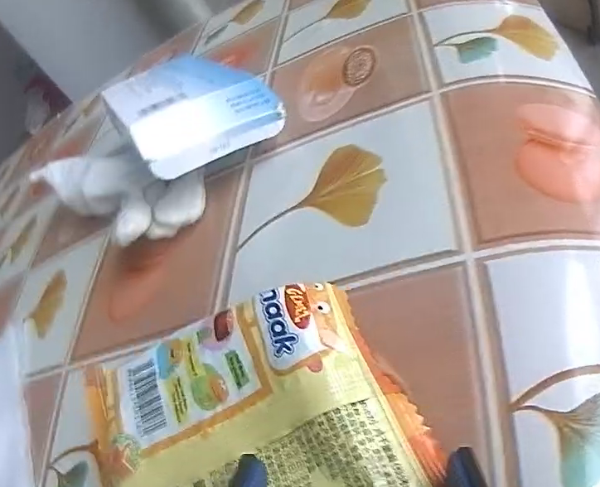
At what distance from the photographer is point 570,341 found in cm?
11.3

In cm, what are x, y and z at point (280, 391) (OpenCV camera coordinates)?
(-0.5, 3.7, 12.6)

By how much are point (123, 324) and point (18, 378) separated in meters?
0.08

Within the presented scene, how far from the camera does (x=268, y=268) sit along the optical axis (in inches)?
6.91

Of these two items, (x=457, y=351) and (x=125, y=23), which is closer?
(x=457, y=351)

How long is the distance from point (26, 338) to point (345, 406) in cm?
21.1

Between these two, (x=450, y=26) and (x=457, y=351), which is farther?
(x=450, y=26)

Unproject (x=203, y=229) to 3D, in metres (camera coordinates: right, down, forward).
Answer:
(-0.041, -0.007, 0.215)

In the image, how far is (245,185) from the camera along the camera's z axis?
218 mm

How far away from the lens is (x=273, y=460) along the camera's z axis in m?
0.12

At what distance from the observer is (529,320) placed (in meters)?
0.12

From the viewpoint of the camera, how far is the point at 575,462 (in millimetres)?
93

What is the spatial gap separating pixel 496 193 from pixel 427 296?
1.71 inches

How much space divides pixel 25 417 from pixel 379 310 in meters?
0.18

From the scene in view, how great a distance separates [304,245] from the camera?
0.569 feet

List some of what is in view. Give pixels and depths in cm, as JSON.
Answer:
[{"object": "yellow-orange snack wrapper", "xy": [256, 412], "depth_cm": 12.8}]

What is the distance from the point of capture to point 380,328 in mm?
136

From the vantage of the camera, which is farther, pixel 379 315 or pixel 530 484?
pixel 379 315
